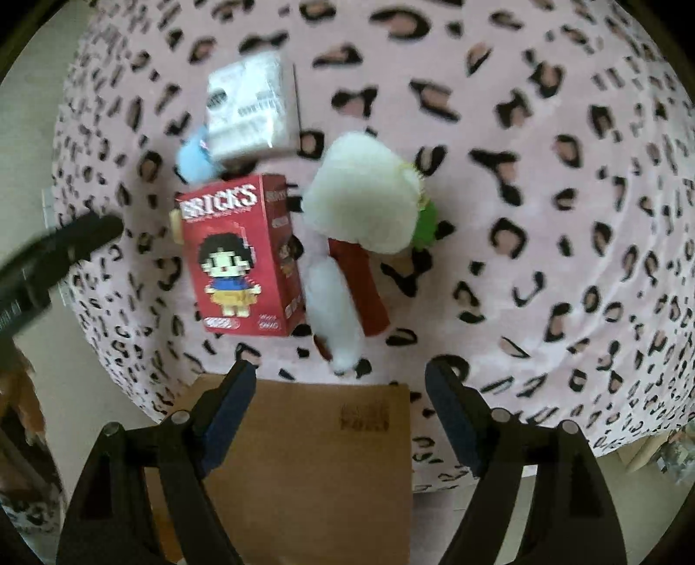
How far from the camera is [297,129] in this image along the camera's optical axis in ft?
0.412

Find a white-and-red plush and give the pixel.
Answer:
(339,313)

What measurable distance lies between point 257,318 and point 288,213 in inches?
2.65

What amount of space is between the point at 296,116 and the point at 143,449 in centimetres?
16.7

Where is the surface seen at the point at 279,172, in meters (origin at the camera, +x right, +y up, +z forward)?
(-0.041, 0.073, 0.144)

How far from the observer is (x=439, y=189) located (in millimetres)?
128

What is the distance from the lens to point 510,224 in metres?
0.125

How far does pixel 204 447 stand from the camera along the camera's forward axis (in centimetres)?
6.6

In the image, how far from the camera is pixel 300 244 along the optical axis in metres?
0.164

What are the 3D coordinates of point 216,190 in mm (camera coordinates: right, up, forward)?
(-74, 59, 131)

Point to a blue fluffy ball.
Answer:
[196, 161]

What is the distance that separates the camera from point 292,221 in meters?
0.158

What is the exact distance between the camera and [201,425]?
7.2cm

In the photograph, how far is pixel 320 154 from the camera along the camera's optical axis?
5.27 inches

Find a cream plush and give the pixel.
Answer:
(365,204)

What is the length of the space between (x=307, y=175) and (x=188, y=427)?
13.7 cm

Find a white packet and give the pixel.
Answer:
(254, 113)
